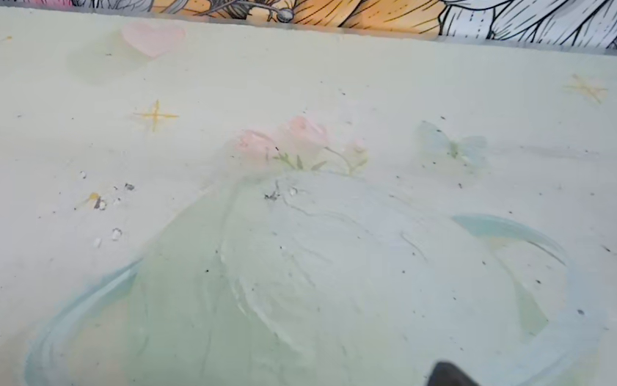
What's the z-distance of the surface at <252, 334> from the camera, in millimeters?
236mm
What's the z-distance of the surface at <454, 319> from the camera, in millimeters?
269mm
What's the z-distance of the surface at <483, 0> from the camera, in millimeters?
471mm
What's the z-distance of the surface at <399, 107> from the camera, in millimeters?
373mm
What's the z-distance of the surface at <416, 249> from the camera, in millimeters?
293mm
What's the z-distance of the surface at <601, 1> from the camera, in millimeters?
488mm
